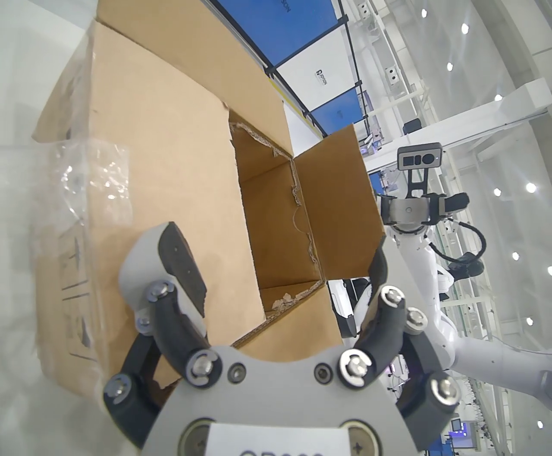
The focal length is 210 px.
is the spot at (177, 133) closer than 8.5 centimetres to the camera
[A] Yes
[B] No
B
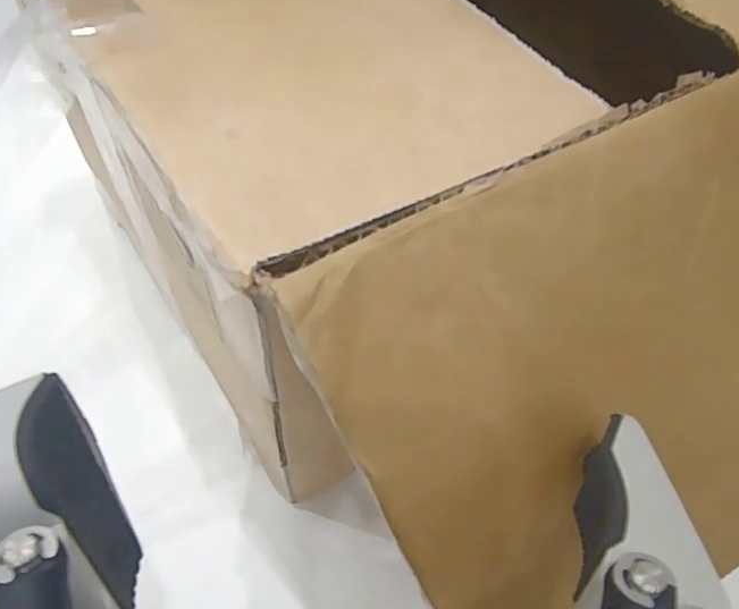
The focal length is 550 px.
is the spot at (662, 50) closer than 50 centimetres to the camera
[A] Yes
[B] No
A
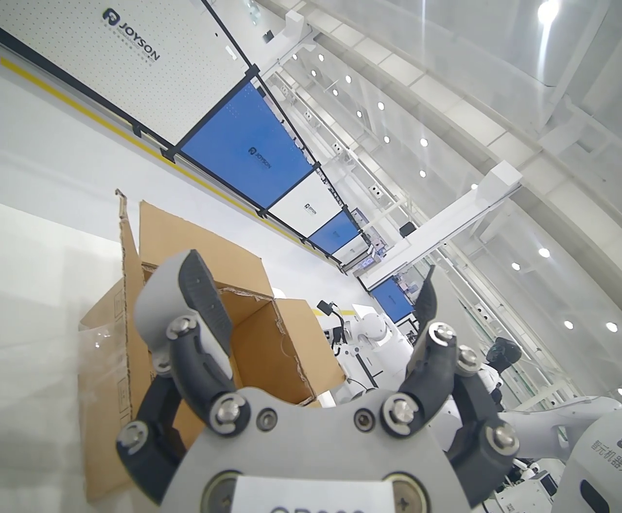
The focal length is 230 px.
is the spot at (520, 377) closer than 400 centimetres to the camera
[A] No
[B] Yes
A
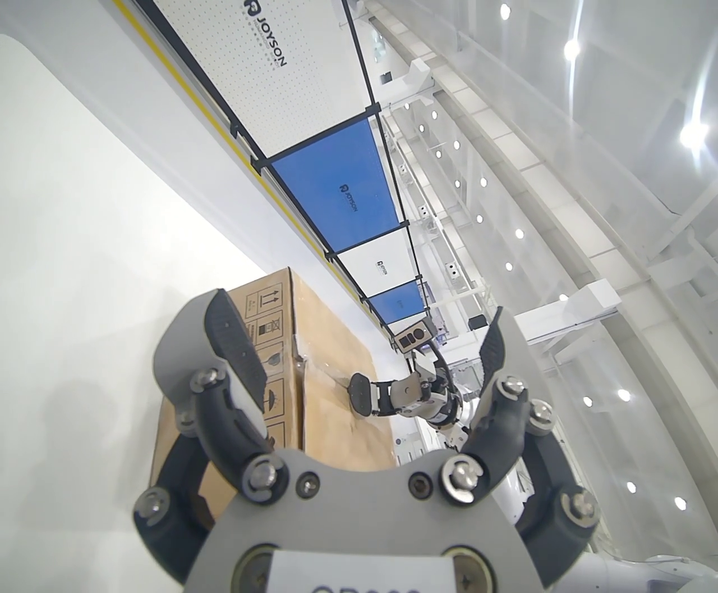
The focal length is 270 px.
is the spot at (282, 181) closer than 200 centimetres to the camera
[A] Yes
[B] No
B
